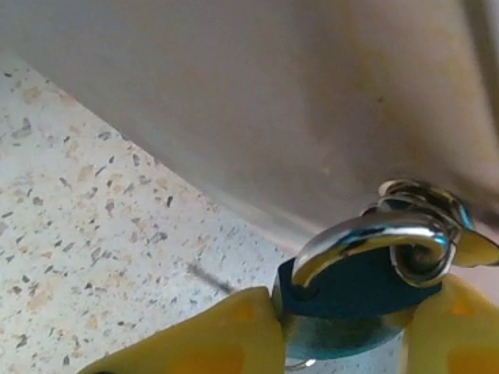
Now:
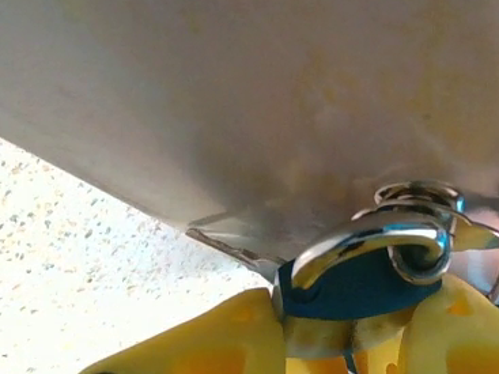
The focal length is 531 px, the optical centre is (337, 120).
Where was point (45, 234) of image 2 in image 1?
hidden
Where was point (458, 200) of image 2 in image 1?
moved
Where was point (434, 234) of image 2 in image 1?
moved
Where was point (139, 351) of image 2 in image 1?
on the gripper
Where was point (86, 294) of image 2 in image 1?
hidden
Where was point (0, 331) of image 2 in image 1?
out of view
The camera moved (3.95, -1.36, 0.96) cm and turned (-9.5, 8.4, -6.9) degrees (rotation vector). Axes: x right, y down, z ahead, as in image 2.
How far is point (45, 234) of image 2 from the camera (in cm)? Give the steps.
In image 1: hidden, so can't triangulate
Depth ≈ 20.2 cm
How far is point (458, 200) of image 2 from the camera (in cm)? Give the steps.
In image 1: it moved, so can't triangulate
Depth ≈ 7.5 cm
